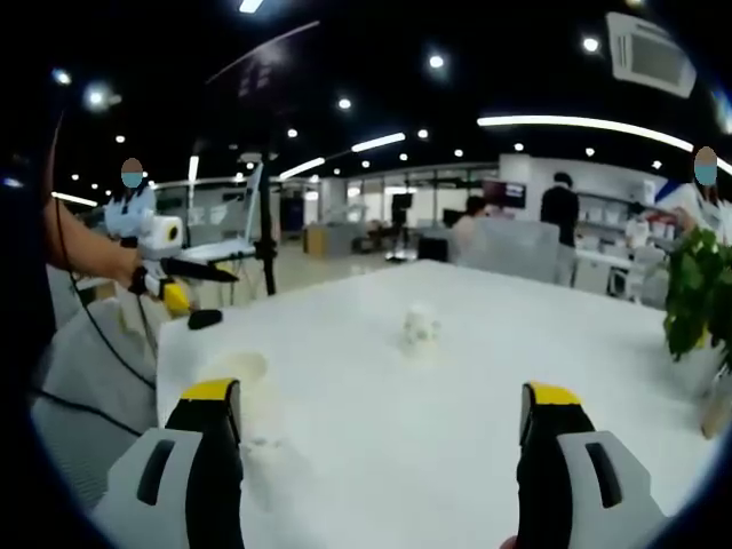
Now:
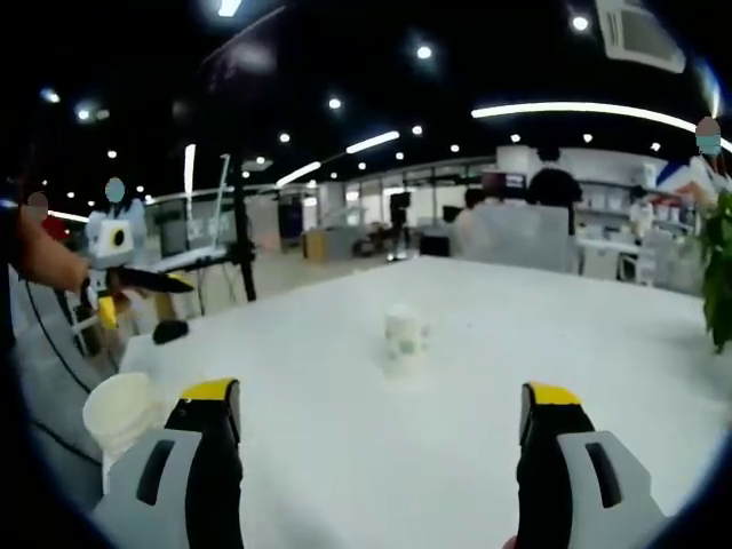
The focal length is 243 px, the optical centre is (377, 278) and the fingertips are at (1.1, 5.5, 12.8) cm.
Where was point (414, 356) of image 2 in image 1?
[418, 356]
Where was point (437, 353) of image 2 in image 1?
[438, 355]
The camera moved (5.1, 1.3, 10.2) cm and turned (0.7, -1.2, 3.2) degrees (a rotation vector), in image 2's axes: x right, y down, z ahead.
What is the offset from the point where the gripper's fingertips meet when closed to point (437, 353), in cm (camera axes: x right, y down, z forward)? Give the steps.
Match in image 1: (438, 355)
Lens distortion: too large to triangulate
Estimated depth ≈ 33.1 cm
Right of the camera ≈ 8.6 cm
Down from the camera ≈ 10.9 cm
From the fingertips = (right, down, depth) - fingertips = (8.6, 10.9, 33.1) - (1.1, 5.5, 12.8) = (7.5, 5.4, 20.3) cm
Between the fingers? no
